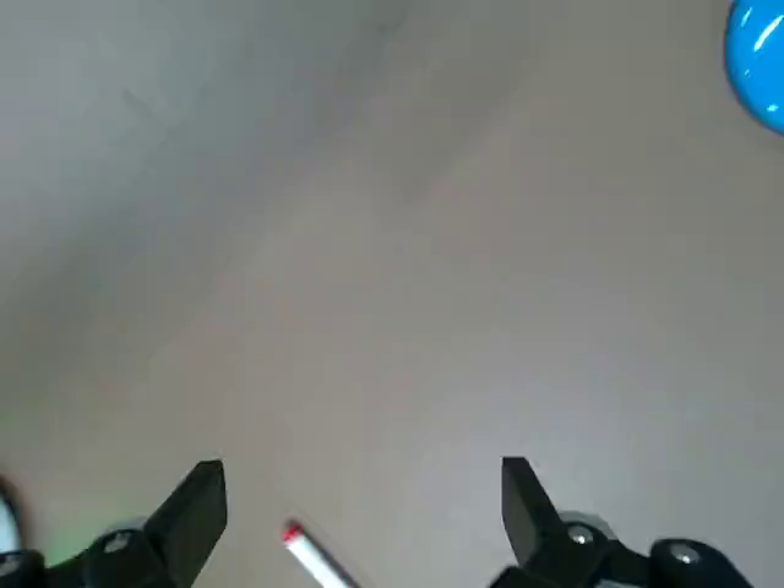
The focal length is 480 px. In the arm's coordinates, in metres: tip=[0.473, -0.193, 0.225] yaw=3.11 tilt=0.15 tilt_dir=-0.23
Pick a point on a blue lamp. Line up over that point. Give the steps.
Blue lamp: at (755, 25)
Going straight down, the gripper lands at: (425, 340)
Gap right in the image ~ 0.216 m
Gap up in the image ~ 0.215 m
Image right, in the arm's axes = (cos(yaw), sin(yaw)) = (cos(3.11), sin(3.11)) = (-1.000, 0.032)
Image up, in the arm's axes = (-sin(yaw), cos(yaw)) = (-0.032, -1.000)
Move = gap right * image right + gap up * image up = 0.216 * (-1.000, 0.032) + 0.215 * (-0.032, -1.000) = (-0.223, -0.208) m
Goal = tip + move = (0.473, -0.193) + (-0.223, -0.208) = (0.250, -0.401) m
Length of the move = sqrt((-0.223)**2 + (-0.208)**2) = 0.305 m
Lined up to begin with (within 0.02 m)? 0.305 >= 0.02, so no
